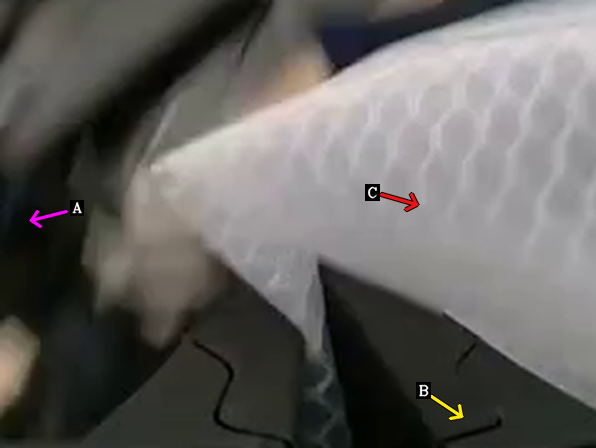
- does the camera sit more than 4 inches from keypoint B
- No.
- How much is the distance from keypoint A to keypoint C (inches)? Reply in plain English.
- It's about 11.8 inches.
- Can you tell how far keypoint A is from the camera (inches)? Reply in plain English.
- It's about 14.6 inches away.
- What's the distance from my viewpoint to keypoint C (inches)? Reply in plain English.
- That's 4.1 inches.
